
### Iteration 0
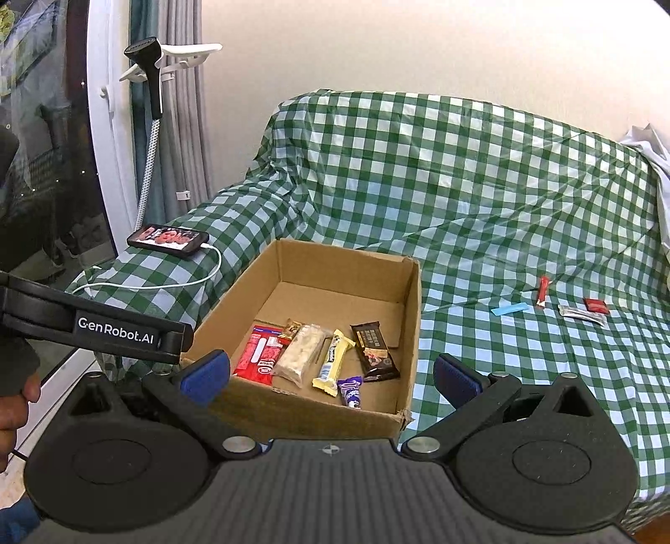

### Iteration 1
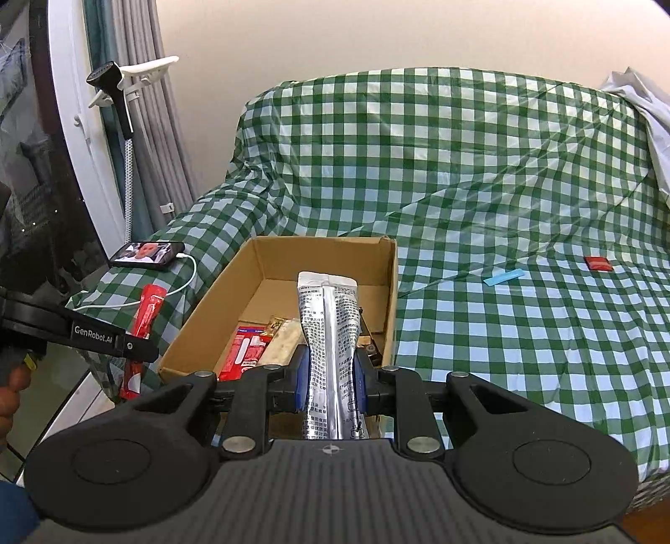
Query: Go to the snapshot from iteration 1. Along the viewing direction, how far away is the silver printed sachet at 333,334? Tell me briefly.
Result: 0.136 metres from the camera.
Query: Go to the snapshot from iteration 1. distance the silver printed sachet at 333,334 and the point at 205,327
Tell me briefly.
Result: approx 0.359 metres
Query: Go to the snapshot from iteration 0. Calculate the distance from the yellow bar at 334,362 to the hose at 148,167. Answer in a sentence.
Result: I'd say 0.759 metres.
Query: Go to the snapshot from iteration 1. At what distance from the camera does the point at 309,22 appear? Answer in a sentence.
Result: It's 0.701 metres away.
